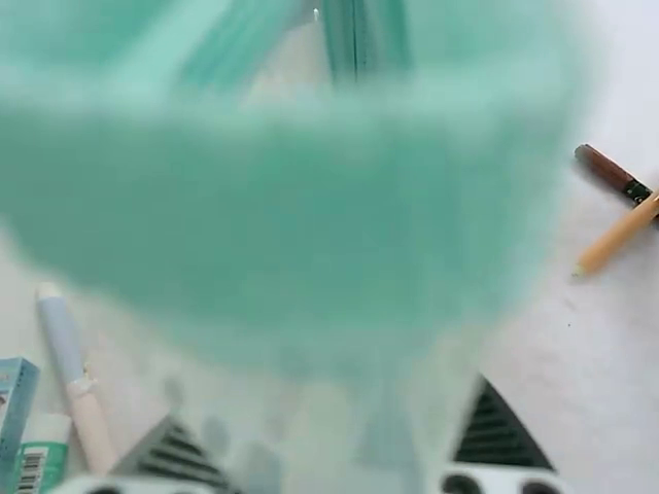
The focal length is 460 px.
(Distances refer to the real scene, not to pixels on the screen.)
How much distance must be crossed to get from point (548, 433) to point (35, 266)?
1.001 feet

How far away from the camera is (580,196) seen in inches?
11.93

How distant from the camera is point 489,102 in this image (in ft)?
1.155

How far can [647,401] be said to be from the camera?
0.737 feet

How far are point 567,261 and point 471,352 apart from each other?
3.38 inches

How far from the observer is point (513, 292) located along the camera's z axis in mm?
264

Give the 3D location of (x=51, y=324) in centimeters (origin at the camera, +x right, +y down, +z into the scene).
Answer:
(-15.6, 4.2, 26.0)

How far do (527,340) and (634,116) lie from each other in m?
0.213

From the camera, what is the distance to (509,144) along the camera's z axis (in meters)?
0.331

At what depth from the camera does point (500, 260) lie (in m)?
0.275

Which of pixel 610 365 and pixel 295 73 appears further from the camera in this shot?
pixel 295 73

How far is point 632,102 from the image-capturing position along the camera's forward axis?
1.161 ft

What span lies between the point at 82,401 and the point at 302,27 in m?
0.356

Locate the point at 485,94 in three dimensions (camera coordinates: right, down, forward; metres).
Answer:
(0.116, -0.116, 0.350)

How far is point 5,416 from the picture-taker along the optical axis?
22.0cm

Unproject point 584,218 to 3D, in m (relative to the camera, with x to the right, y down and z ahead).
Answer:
(0.159, -0.019, 0.292)

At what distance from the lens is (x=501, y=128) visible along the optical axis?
0.339 m

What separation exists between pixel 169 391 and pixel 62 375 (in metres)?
0.059

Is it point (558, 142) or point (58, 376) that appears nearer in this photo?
point (58, 376)

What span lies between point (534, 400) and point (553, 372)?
0.019 meters

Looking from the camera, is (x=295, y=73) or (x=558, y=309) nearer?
(x=558, y=309)
